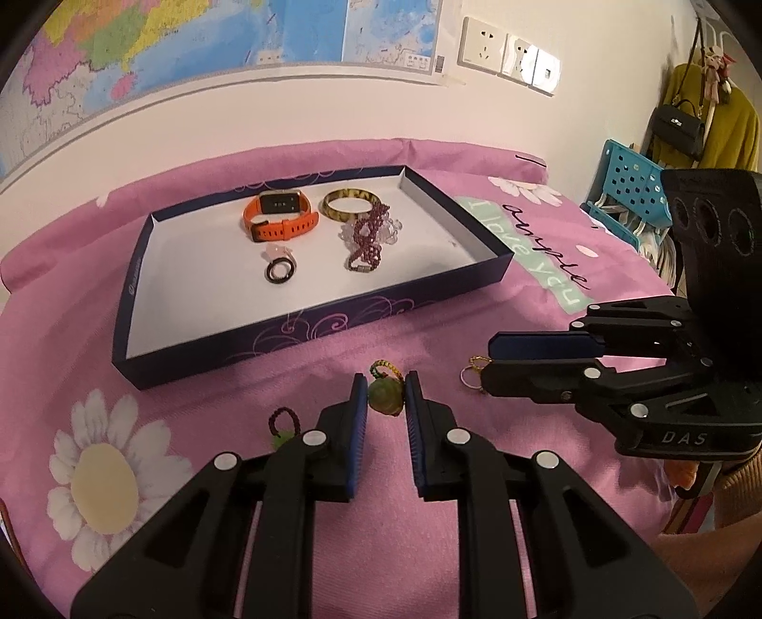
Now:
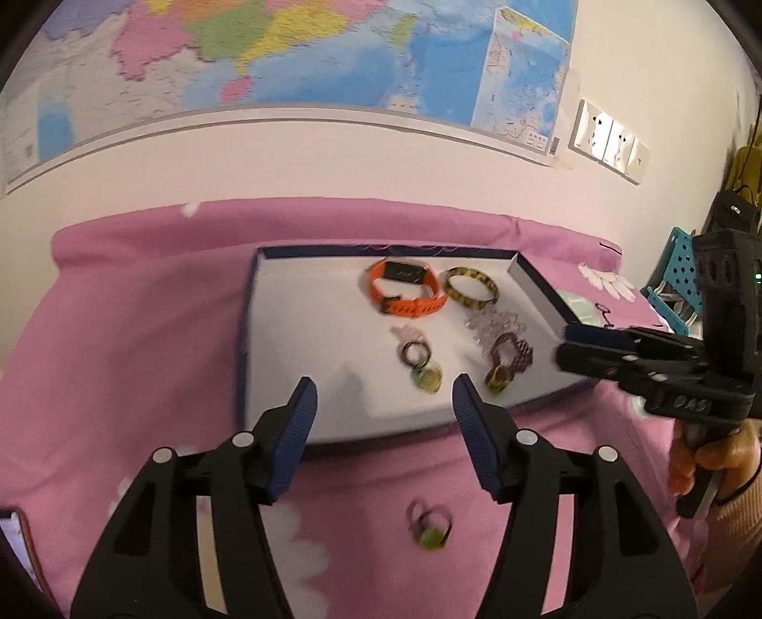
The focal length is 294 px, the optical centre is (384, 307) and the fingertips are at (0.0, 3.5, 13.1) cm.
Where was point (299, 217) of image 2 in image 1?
[189, 180]
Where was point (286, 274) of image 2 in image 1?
[176, 229]
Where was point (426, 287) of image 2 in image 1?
[302, 212]
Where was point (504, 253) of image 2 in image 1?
[390, 169]
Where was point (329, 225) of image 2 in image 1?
[219, 181]
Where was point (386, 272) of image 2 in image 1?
[262, 206]
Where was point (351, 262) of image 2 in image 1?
[233, 205]
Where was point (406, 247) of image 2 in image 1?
[282, 180]
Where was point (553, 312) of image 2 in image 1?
[446, 216]
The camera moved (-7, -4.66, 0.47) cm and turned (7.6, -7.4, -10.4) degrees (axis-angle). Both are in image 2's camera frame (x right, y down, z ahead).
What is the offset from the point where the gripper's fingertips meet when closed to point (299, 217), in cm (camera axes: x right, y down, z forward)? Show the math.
Match in image 1: (189, 180)
Lens distortion: too large to triangulate
Depth ≈ 31.4 cm
Right of the camera ≈ -9.7 cm
Down from the camera ≈ -10.3 cm
From the fingertips = (right, down, depth) - fingertips = (-9.7, -10.3, 31.4) - (0.0, 3.5, 13.1) = (-9.7, -13.8, 18.3) cm
Between the fingers? no
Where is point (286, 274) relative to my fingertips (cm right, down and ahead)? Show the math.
Match in image 1: (176, 229)
Lens distortion: too large to triangulate
Depth ≈ 26.1 cm
Right of the camera ≈ -9.1 cm
Down from the camera ≈ -3.1 cm
From the fingertips = (right, down, depth) - fingertips = (-9.1, -3.1, 26.1) - (0.0, 3.5, 13.1) = (-9.1, -6.6, 13.0) cm
Between the fingers? no
